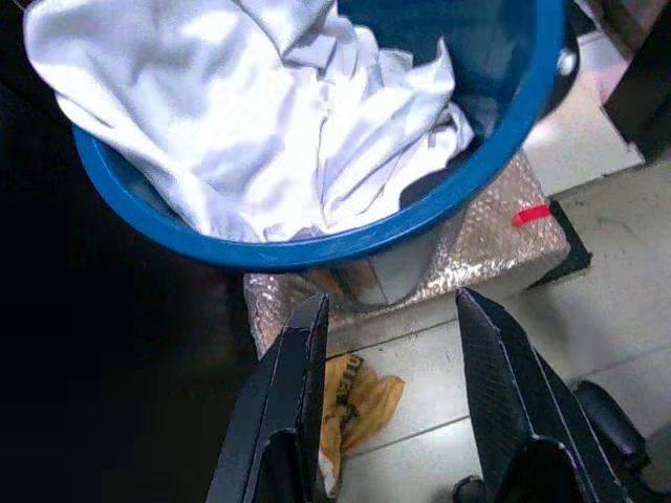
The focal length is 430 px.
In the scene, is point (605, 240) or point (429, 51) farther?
point (605, 240)

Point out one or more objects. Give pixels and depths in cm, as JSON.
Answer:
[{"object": "rag", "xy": [356, 393], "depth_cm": 65.4}, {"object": "bucket", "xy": [316, 253], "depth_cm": 18.1}]

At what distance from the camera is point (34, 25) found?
0.209 metres

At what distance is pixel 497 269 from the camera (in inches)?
17.44

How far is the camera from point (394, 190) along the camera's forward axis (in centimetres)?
31.3

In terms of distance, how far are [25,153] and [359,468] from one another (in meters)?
0.586

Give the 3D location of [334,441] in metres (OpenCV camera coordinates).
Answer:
(-0.006, 0.280, 0.626)

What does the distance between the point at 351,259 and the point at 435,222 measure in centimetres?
3.9

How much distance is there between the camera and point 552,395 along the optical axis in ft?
0.236

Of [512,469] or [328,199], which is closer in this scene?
[512,469]

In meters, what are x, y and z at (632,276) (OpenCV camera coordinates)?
(0.469, 0.039, 0.677)

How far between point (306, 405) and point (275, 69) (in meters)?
0.302

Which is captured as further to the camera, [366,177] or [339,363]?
[339,363]

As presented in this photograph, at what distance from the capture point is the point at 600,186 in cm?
73.4

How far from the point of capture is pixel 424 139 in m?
0.317

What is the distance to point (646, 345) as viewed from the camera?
642 mm

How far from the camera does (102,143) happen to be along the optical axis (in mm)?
219

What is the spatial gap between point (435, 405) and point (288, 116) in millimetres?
509
